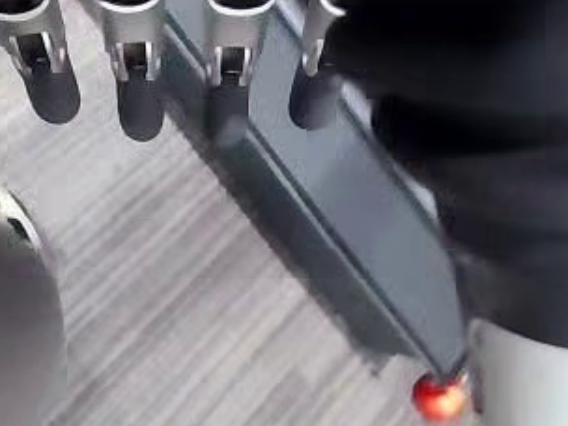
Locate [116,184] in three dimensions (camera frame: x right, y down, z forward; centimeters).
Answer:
(-16.9, -3.0, 55.7)

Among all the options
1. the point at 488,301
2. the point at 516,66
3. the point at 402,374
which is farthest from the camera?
the point at 402,374

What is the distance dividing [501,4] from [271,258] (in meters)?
0.57

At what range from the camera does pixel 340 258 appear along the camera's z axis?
553mm

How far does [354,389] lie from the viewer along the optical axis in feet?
2.21

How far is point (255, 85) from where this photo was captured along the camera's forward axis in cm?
51.2

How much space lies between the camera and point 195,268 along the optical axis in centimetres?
59.0

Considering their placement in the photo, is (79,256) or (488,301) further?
(79,256)

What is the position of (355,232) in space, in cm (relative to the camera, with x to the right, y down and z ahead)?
(6.6, 2.0, 54.8)

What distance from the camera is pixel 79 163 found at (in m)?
0.54

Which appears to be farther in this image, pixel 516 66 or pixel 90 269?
pixel 90 269

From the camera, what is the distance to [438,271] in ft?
1.93

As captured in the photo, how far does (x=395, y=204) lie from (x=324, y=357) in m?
0.20

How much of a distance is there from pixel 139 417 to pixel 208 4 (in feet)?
1.64

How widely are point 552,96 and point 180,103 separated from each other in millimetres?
545

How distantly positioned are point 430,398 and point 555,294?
0.64 m

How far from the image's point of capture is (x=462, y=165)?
96 mm

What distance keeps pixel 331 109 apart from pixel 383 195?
419mm

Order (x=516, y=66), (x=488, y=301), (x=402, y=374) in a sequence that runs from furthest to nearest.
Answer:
(x=402, y=374) > (x=488, y=301) > (x=516, y=66)

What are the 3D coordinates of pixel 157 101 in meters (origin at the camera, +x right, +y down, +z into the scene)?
(-0.035, -0.030, 0.153)

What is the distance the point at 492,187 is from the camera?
9.7 centimetres

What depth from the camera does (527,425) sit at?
0.14 m

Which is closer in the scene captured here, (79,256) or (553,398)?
(553,398)
